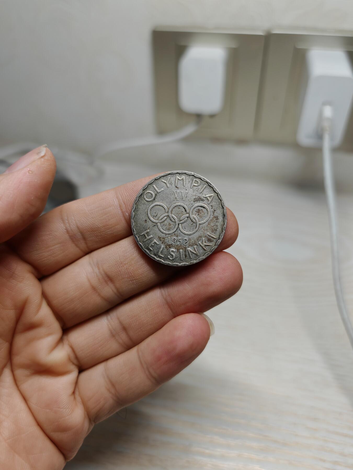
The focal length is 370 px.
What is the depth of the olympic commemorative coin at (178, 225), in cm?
12.3
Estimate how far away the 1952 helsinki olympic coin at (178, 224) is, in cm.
12.3
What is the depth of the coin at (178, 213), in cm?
12.3
